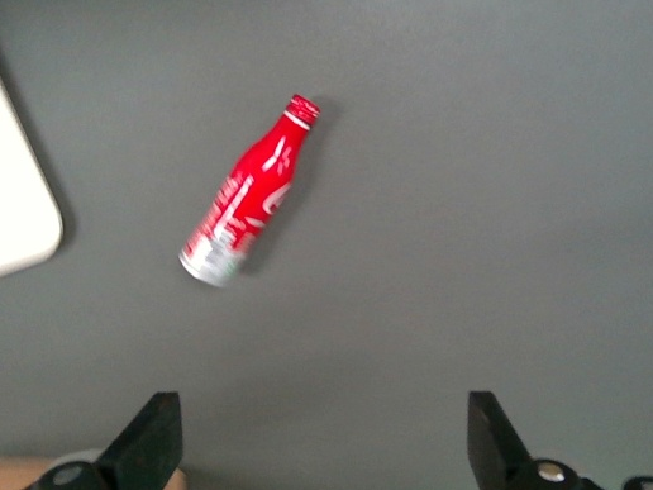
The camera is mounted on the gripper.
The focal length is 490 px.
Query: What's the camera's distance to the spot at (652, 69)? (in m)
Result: Depth: 0.432 metres.
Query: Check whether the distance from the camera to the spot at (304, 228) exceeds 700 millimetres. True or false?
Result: False.
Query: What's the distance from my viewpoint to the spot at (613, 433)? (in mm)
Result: Roughly 520 millimetres from the viewpoint.
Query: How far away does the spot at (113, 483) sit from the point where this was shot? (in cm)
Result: 10.7 centimetres or so.
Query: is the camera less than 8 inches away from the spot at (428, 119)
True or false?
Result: False.
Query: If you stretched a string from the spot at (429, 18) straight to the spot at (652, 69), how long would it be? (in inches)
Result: It comes to 8.4 inches.
